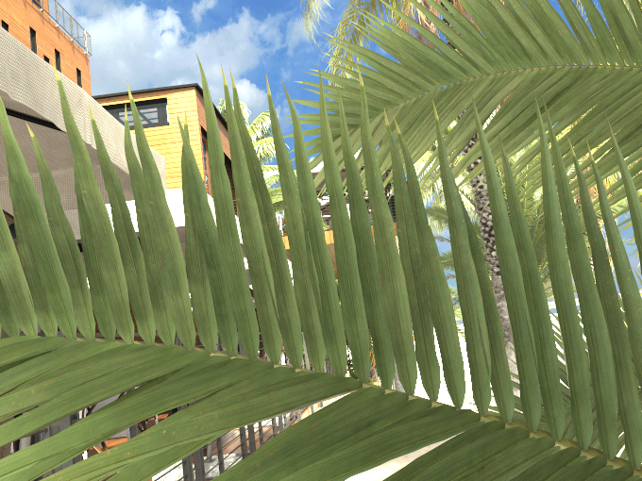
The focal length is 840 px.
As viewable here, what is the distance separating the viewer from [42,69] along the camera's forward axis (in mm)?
2692

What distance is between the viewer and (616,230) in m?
0.67

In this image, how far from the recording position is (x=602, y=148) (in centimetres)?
135

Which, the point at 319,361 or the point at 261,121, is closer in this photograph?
the point at 319,361

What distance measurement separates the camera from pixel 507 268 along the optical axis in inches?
25.9

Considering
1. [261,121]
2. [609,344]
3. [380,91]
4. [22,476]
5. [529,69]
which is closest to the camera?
[22,476]

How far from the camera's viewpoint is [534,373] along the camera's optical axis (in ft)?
1.96

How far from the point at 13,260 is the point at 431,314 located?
372 mm

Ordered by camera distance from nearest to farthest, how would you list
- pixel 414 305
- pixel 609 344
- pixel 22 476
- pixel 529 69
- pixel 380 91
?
pixel 22 476 < pixel 609 344 < pixel 414 305 < pixel 529 69 < pixel 380 91

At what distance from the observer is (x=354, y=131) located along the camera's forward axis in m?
2.02

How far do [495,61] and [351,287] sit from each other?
1.10 meters

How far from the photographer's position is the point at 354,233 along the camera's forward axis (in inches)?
26.9

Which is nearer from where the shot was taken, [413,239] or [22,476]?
[22,476]

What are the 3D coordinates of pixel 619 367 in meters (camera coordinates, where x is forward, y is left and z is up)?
(0.60, -0.22, -0.09)

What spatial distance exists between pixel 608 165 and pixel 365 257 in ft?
2.55

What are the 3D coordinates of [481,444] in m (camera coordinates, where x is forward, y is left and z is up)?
(0.54, -0.10, -0.13)

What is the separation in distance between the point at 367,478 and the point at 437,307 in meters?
15.7

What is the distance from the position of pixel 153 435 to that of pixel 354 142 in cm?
154

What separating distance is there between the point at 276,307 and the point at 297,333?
0.09 ft

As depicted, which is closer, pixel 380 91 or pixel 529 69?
pixel 529 69

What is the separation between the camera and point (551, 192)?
683 millimetres

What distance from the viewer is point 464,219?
0.71 m

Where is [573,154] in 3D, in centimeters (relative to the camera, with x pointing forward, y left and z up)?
(77, -23, 8)
